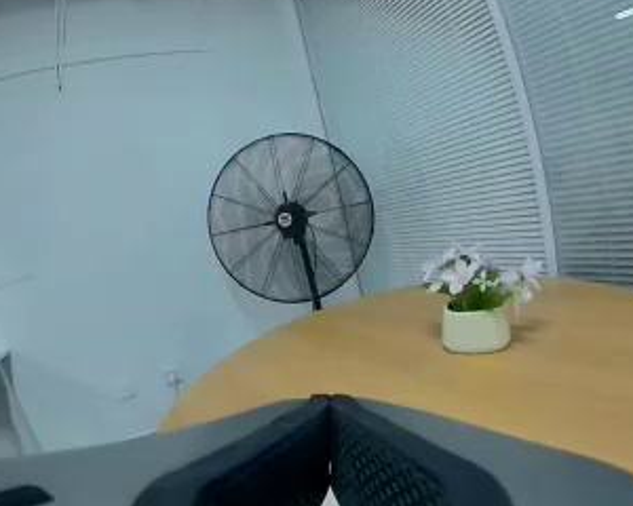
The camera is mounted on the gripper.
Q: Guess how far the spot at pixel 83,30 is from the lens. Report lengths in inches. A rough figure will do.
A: It's about 51 inches away.
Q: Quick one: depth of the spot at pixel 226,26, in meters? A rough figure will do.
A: 1.65 meters, roughly.
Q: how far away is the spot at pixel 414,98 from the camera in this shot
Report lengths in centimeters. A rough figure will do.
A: Depth: 109 centimeters.
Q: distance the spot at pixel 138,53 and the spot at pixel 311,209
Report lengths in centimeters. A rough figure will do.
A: Somewhere around 131 centimeters.
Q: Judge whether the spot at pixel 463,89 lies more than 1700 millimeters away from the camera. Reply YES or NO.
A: NO
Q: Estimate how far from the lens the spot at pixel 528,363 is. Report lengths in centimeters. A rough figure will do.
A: It's about 43 centimeters away.
